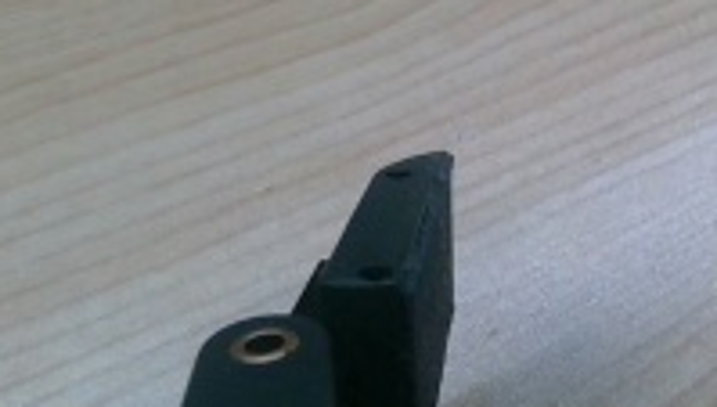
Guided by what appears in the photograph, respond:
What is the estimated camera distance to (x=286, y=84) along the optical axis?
164 mm

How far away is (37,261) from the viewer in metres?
0.15

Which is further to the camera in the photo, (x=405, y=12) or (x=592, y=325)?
(x=405, y=12)

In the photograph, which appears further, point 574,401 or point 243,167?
point 243,167

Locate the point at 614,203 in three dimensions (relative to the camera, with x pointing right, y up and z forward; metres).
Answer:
(0.047, 0.000, 0.138)

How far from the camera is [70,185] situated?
0.514 feet

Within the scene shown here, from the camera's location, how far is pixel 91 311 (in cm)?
14.1

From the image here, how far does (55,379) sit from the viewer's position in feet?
0.44

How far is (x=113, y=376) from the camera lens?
0.13 m

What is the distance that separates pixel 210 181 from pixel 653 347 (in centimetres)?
8.5

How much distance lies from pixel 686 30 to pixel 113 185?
0.392ft

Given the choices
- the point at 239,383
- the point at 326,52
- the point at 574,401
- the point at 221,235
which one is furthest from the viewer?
the point at 326,52

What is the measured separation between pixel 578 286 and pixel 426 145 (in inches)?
1.60

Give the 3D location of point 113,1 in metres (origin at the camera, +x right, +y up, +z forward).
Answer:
(-0.053, 0.045, 0.184)

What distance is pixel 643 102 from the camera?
0.490 ft

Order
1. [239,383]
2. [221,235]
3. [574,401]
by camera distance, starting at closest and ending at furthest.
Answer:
[239,383] < [574,401] < [221,235]

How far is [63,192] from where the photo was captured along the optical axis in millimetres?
156

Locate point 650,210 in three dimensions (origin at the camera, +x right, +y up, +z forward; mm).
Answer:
(53, -1, 136)

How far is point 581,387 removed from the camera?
0.396 ft

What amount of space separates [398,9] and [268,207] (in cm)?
5.6

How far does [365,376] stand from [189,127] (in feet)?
0.32

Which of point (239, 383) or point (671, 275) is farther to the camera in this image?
point (671, 275)

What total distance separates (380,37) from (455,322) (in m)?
0.07
